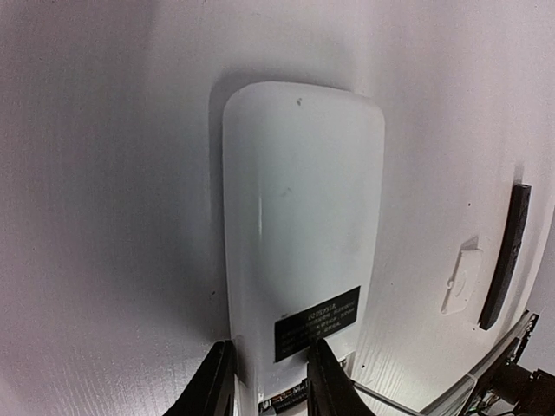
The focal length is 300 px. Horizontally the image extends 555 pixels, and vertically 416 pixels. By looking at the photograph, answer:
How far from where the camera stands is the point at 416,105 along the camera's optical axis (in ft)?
0.390

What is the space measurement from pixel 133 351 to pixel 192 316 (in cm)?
2.5

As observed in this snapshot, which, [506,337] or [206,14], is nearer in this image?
[206,14]

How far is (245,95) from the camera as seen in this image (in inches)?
2.63

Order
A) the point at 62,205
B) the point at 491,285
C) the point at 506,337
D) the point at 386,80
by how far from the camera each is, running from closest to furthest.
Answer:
the point at 62,205
the point at 386,80
the point at 491,285
the point at 506,337

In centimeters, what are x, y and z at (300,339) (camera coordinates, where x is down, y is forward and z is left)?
(4.4, 8.8, -1.0)

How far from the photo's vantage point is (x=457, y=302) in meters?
0.177

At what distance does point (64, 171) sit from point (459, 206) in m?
0.192

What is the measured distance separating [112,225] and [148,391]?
0.066 meters

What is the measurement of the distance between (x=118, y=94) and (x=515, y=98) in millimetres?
283

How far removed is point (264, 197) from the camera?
70 mm

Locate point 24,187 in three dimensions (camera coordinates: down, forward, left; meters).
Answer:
(-0.004, 0.060, 0.066)

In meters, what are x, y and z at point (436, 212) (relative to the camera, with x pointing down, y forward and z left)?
(0.005, 0.143, -0.090)

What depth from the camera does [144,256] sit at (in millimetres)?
80

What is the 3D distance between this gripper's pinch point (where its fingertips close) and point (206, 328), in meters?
0.023

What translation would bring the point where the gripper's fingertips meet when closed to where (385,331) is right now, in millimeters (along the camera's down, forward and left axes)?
(19, 52, -65)

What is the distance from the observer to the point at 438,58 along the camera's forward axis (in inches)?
4.79

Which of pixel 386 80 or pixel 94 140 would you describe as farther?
pixel 386 80

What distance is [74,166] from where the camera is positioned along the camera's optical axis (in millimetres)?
66

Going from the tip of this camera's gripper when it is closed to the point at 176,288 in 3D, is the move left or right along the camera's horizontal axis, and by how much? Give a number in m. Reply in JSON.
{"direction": "left", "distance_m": 0.029}

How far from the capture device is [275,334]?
0.082 m

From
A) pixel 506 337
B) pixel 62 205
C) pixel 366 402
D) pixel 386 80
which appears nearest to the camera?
pixel 62 205

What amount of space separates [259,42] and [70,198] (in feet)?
0.233

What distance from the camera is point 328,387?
63 millimetres

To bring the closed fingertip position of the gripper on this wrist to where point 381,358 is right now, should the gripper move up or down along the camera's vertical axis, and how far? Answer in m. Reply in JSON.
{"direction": "down", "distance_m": 0.041}

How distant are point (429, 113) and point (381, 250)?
70 millimetres

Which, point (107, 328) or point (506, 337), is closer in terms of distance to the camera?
point (107, 328)
